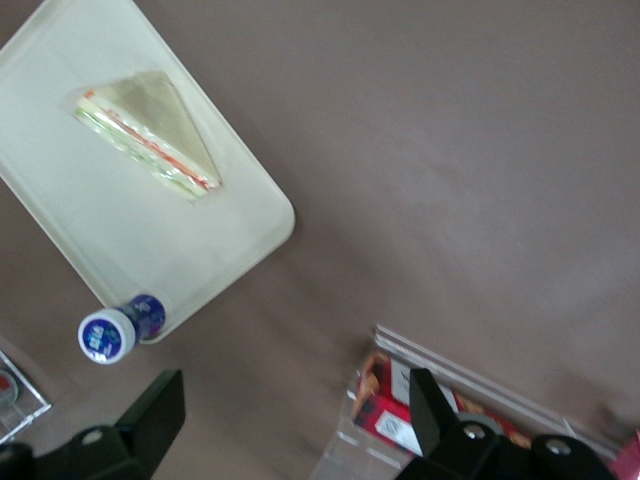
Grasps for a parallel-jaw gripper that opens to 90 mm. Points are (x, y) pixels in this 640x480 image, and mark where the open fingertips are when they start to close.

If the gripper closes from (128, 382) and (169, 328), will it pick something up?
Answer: No

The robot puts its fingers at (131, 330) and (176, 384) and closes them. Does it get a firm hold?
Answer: No

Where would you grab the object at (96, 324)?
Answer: [[113, 295], [133, 358]]

